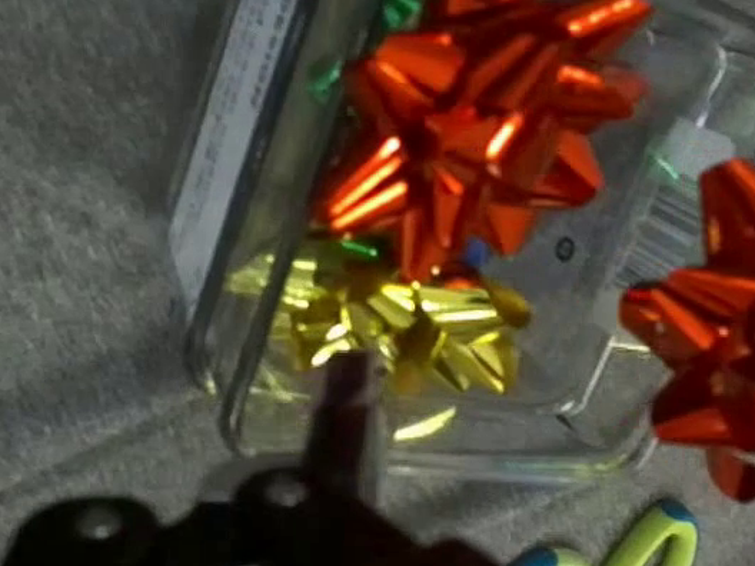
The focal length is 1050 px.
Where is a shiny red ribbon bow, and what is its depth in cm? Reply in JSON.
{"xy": [482, 89], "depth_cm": 16.0}
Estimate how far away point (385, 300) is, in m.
0.185
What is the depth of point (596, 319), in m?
0.219
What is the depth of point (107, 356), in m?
0.274
